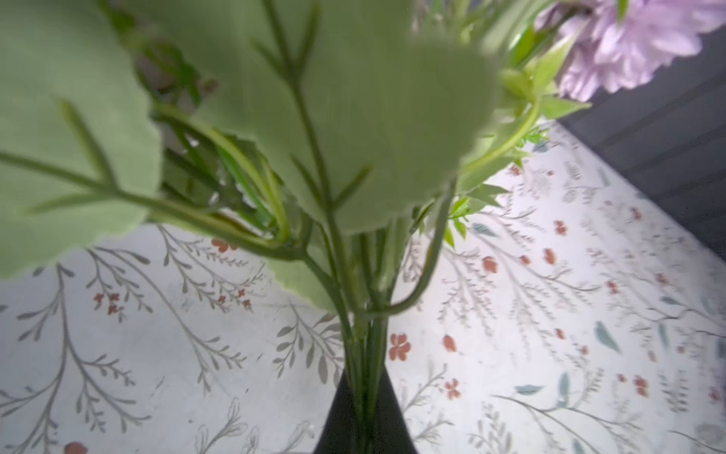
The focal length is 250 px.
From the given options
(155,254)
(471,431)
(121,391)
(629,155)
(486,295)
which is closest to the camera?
(121,391)

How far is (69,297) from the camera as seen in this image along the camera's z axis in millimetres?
125

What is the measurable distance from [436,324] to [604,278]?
205 mm

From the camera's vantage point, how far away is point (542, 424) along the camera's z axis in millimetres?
183

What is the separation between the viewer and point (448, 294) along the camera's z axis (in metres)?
0.193

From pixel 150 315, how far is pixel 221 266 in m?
0.039

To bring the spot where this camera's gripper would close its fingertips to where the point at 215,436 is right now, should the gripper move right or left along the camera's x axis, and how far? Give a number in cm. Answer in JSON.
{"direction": "left", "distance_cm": 7.3}

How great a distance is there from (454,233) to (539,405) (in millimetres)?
132

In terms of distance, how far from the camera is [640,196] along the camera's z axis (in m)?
0.330

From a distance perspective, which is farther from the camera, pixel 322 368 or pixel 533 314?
pixel 533 314

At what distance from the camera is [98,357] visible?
0.122 metres

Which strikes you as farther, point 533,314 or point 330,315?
point 533,314

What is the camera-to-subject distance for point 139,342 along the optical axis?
0.128 m

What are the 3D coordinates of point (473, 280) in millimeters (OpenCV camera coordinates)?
(89, 40, 205)

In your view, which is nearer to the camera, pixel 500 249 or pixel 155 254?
pixel 155 254

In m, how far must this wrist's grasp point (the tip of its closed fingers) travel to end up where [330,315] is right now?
0.070

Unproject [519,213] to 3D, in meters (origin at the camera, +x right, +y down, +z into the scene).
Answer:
(0.152, -0.012, 0.248)

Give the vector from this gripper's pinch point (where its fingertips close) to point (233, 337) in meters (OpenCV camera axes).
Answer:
(-0.071, 0.006, 0.047)

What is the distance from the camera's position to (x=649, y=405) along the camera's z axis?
0.220 meters

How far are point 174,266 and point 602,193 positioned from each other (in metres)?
0.429

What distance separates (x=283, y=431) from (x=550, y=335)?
213 mm

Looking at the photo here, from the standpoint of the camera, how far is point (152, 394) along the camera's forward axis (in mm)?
123

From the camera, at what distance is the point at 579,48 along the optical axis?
0.268 feet

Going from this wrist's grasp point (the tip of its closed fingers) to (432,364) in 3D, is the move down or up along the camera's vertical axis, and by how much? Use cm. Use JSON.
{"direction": "down", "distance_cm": 3.6}

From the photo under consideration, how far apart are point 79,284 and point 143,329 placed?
3.8 cm

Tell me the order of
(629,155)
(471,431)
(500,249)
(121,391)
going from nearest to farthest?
(121,391), (471,431), (500,249), (629,155)

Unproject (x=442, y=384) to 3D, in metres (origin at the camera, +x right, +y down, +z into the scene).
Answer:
(0.053, 0.098, 0.170)
